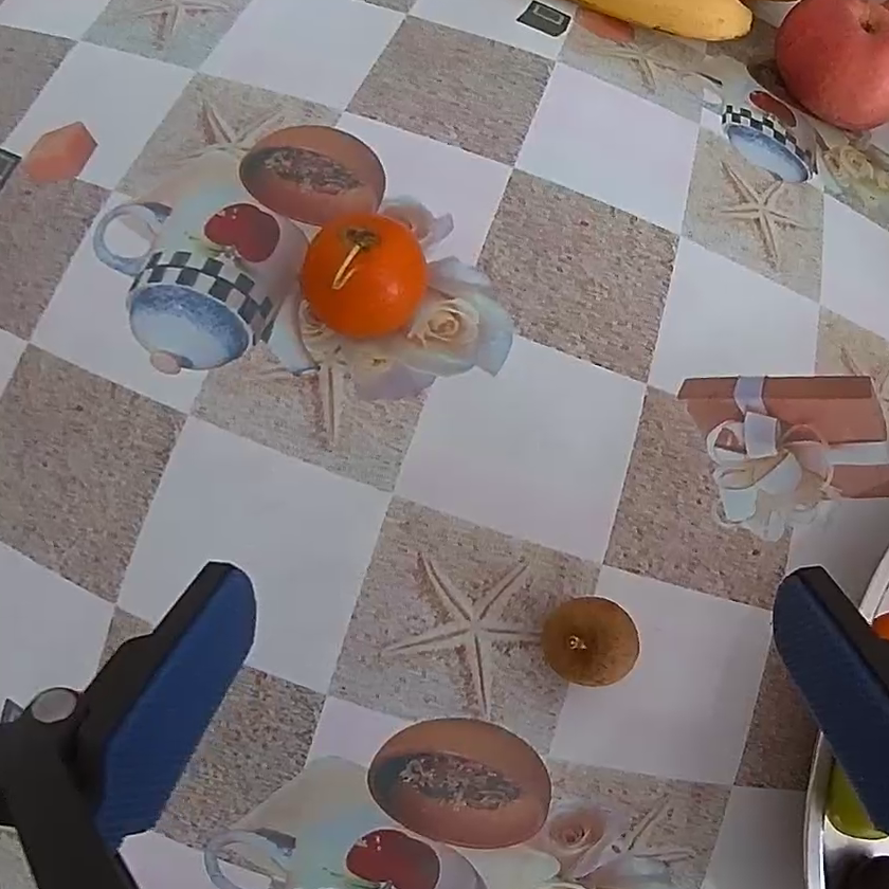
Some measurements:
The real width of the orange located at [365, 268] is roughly 3.6 centimeters.
